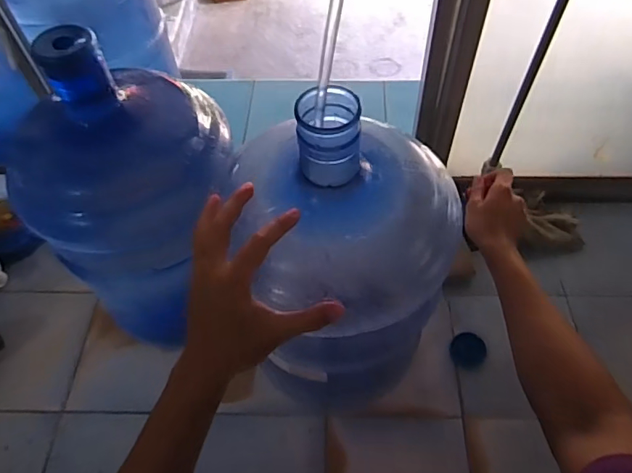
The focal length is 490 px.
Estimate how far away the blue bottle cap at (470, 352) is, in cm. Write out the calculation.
Endpoints: (449, 350), (487, 350)
Real size: about 6.0 cm
Size in the image = 487 - 449 = 38 px
Distance = focal length * real size / size in the image = 490 * 6.0 / 38 = 77.4 cm
